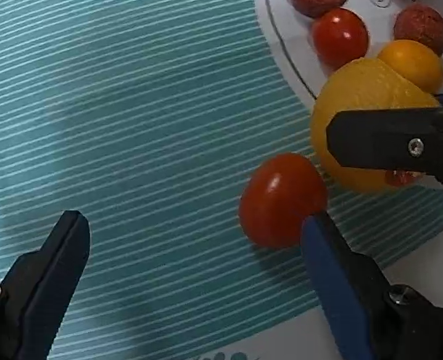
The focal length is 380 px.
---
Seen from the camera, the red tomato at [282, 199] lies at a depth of 13.2 centimeters.
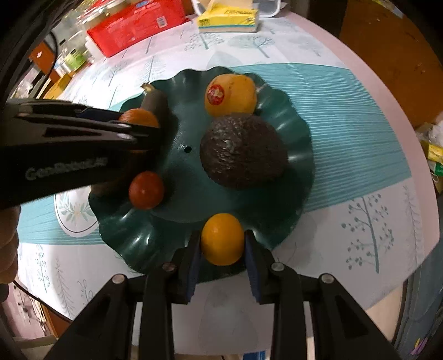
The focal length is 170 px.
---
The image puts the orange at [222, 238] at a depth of 10.4 centimeters.
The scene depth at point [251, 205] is 13.5 centimeters.
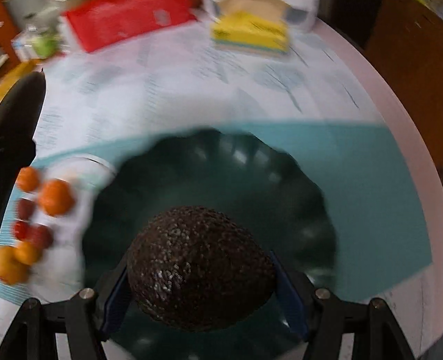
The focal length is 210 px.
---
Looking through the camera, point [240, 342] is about 13.6 centimeters away.
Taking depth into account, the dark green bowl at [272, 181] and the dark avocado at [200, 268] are 14.2 centimeters apart.
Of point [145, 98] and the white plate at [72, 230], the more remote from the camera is point [145, 98].
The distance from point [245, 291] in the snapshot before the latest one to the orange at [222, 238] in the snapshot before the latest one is 6.7 centimeters.
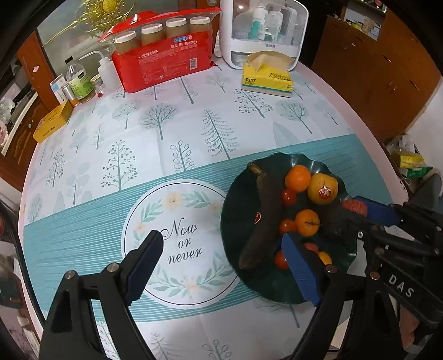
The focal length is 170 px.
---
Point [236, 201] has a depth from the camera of 23.9 centimeters.
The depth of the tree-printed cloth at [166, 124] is 33.2 centimeters.
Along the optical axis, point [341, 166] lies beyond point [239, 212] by 6.0 centimeters.
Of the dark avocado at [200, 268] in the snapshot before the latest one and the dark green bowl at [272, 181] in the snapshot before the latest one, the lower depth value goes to the dark avocado.
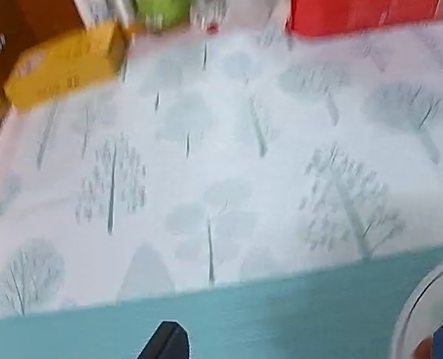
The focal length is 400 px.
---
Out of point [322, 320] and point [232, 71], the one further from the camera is point [232, 71].
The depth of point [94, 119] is 48.9 centimeters.
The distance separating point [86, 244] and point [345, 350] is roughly 25.3 centimeters.
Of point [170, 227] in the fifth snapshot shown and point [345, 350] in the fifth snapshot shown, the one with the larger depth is point [170, 227] in the fifth snapshot shown.
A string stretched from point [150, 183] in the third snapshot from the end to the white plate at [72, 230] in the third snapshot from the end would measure 11.2 centimeters.
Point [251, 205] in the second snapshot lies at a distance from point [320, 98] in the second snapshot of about 17.8 centimeters.
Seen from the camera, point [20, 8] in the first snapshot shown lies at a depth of 15.4 centimeters.
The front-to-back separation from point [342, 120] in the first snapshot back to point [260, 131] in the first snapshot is 4.7 centimeters.
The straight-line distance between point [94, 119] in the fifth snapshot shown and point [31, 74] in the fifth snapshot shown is 15.0 centimeters.
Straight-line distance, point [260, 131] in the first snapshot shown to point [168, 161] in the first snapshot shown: 4.1 centimeters.
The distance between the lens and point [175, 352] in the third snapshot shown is 12.8 centimeters.
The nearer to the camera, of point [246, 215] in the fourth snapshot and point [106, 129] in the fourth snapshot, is point [246, 215] in the fourth snapshot.
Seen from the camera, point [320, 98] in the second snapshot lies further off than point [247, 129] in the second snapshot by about 7.0 centimeters.
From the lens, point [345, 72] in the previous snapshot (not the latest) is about 111.2 centimeters away.
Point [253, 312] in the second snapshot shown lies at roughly 12.2 centimeters from the camera.
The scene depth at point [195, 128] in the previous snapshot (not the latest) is 32.7 centimeters.
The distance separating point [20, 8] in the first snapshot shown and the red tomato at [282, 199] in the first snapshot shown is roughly 15.2 centimeters.
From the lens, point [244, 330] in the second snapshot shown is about 11.7 centimeters away.
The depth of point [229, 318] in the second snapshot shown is 12.3 centimeters.
